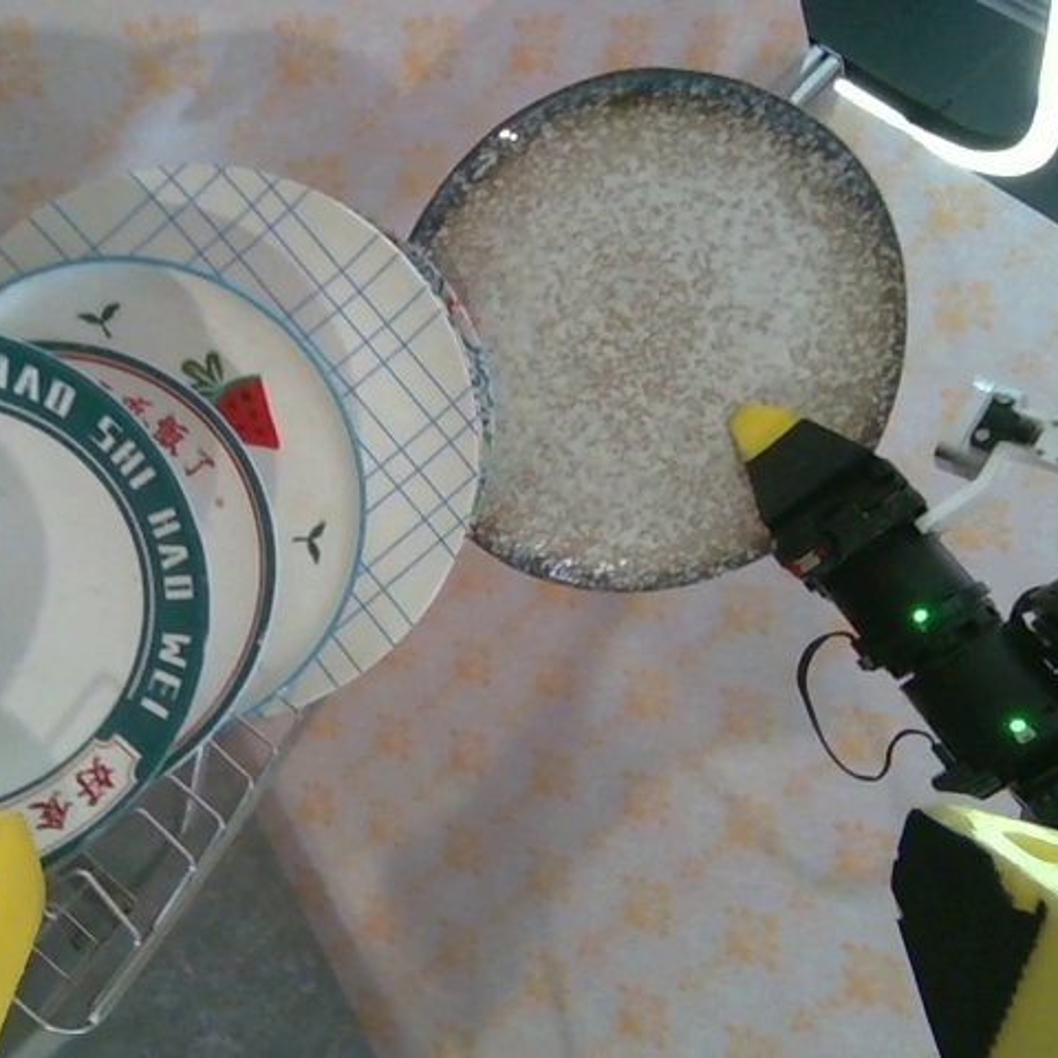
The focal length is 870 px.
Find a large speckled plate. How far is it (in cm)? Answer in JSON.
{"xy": [675, 331], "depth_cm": 46.7}
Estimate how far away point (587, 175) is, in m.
0.457
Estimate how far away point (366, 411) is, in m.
0.403
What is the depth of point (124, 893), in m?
0.694
